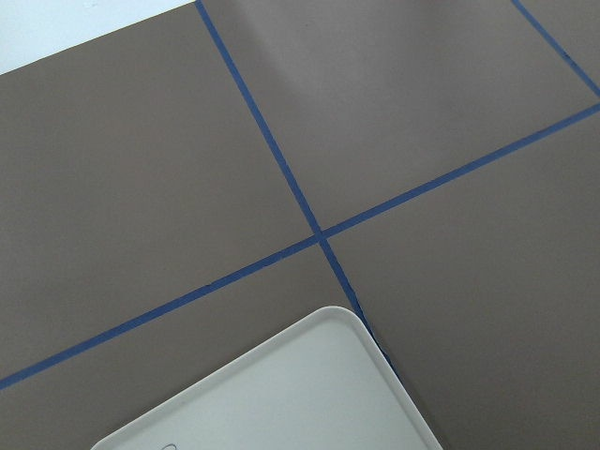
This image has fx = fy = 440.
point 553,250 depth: 476 millimeters
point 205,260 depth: 487 millimeters
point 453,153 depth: 523 millimeters
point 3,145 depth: 548 millimeters
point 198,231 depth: 499 millimeters
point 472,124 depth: 536 millimeters
